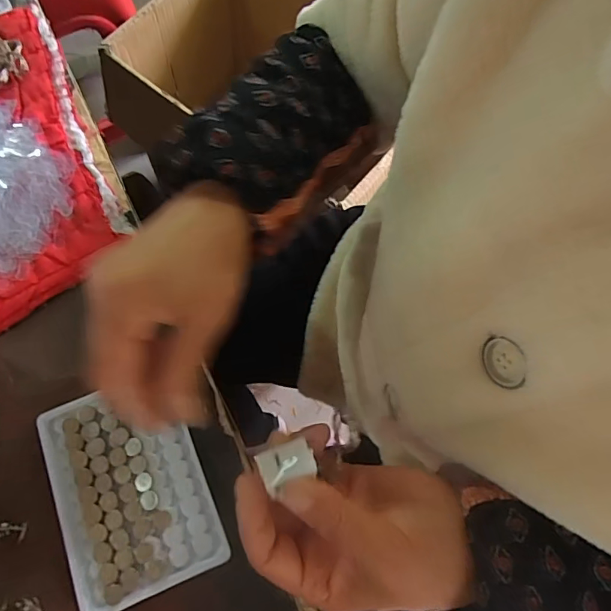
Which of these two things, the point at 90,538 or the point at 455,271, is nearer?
the point at 455,271

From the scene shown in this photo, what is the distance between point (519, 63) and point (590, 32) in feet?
0.086

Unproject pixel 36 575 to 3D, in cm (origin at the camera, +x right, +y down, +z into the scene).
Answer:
(-17.9, 17.7, 30.2)

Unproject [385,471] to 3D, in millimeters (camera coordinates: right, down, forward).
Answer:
(44, 95, 281)

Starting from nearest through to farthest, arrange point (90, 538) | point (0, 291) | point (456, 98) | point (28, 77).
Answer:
point (456, 98) → point (90, 538) → point (0, 291) → point (28, 77)

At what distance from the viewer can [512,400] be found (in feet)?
0.760

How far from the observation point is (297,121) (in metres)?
0.266

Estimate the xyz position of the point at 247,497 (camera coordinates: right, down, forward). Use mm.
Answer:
(-30, 95, 236)

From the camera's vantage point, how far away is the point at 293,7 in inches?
30.59

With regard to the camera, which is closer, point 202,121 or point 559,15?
point 559,15

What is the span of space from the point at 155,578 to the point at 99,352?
170mm

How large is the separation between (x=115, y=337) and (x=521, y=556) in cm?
22.0

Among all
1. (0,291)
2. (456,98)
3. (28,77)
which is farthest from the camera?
(28,77)

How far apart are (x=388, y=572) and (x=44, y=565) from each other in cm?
23.4

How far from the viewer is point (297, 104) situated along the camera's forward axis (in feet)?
0.889

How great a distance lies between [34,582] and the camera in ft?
0.981

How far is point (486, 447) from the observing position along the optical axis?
25.3 centimetres

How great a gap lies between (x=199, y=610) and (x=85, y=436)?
5.09 inches

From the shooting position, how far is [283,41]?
0.307 metres

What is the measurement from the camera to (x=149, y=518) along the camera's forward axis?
295 mm

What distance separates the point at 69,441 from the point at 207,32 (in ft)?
2.524

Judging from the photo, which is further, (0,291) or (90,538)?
(0,291)

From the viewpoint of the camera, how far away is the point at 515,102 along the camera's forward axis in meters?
0.198
